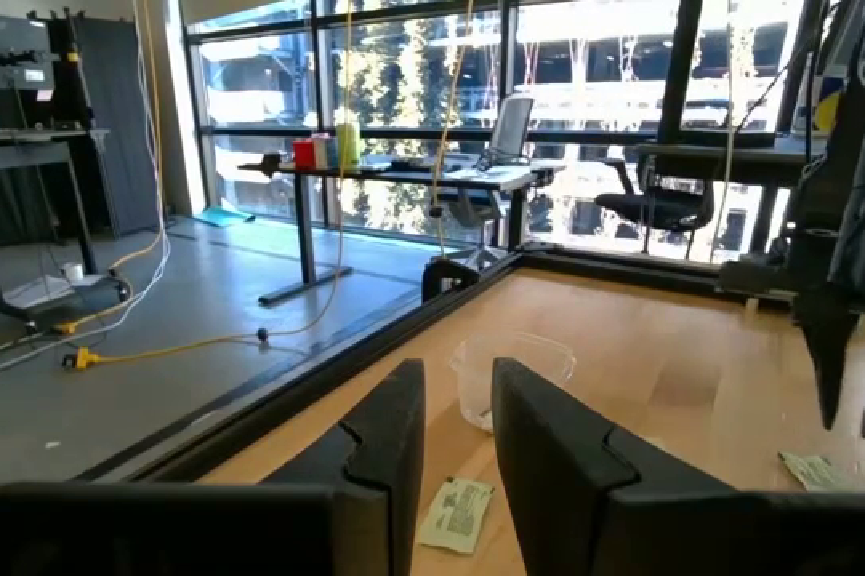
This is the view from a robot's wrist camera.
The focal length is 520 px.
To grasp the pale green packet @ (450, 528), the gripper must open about 3.3 cm.
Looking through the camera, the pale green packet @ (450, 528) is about 31.3 cm away.
